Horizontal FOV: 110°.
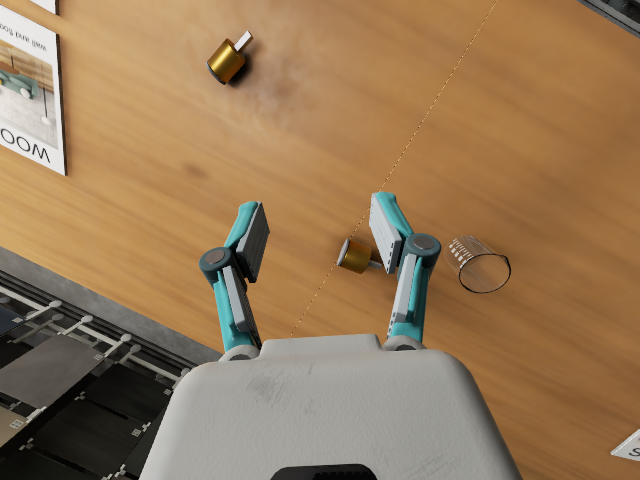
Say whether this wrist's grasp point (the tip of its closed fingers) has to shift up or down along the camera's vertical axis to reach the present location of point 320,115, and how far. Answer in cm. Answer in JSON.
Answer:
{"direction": "up", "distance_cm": 19.3}

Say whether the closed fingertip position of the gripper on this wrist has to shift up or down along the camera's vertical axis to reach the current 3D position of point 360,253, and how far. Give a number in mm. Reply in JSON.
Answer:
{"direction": "down", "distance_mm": 35}

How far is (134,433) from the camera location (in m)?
1.71

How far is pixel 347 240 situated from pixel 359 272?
63mm

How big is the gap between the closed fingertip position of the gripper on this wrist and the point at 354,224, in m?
0.30

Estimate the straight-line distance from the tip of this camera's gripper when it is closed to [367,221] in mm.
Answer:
304

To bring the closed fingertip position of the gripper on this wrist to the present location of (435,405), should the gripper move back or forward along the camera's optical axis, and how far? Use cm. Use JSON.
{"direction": "back", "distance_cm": 9.1}

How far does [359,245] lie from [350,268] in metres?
0.04

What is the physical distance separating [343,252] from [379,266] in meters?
0.08

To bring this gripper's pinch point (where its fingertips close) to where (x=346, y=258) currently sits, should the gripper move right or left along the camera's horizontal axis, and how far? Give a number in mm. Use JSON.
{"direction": "right", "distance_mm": 48}

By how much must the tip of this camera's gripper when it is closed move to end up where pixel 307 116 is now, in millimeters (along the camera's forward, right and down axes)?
(236, -20, -194)

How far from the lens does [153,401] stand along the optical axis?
1.90 metres

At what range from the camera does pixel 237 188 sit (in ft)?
1.45

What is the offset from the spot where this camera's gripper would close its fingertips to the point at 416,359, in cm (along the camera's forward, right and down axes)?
(-8.4, 2.3, 3.8)

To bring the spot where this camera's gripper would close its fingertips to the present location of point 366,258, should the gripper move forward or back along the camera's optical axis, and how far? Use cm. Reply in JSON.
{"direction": "forward", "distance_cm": 26.5}

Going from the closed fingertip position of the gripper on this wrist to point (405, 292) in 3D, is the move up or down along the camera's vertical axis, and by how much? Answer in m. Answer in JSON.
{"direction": "down", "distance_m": 0.029}

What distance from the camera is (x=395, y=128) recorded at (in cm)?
35.8

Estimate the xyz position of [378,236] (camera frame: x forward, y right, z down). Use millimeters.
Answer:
(127, 33, -2)

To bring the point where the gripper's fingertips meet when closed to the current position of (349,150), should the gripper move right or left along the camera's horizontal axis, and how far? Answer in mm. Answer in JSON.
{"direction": "right", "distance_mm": 51}

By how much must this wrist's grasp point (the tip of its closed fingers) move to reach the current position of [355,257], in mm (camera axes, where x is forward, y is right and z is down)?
(265, 64, 42)
